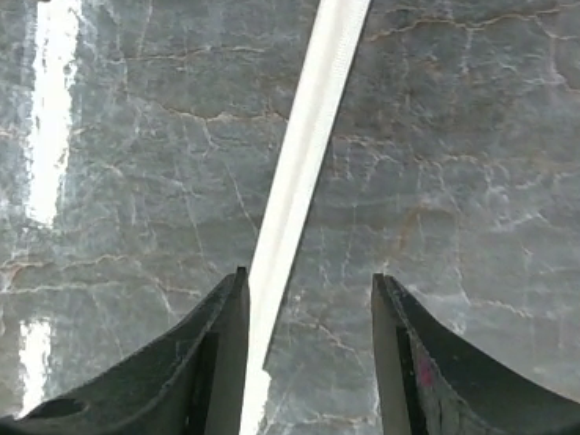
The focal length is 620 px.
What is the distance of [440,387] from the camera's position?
3.12 inches

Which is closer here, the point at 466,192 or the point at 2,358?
the point at 466,192

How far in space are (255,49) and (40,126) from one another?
6.8 cm

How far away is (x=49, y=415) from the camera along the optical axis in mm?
69

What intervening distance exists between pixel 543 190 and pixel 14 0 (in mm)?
161

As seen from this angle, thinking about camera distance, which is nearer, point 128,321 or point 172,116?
point 172,116

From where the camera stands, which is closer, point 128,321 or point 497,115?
point 497,115

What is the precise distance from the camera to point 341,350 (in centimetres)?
22.0

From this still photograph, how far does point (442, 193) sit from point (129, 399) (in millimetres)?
133

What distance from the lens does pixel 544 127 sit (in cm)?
17.6

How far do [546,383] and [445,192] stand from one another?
0.091m

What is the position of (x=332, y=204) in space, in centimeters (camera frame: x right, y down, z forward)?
(1.3, -0.4, 19.2)

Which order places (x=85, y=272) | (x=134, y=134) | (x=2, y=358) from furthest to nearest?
(x=2, y=358), (x=85, y=272), (x=134, y=134)

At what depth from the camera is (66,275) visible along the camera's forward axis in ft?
0.686

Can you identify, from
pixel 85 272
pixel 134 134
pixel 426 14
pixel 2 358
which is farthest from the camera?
pixel 2 358

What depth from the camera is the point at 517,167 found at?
7.19 inches

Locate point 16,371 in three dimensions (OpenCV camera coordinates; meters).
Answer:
(-0.101, 0.057, 0.232)

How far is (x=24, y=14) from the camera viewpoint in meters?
0.168

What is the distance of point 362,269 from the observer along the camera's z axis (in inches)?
7.99

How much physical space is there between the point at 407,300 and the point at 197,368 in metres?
0.048

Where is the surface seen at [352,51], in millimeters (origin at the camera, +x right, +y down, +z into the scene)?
(17, -46, 167)

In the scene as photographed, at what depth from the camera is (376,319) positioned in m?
0.132

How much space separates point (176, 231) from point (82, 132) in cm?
4.2
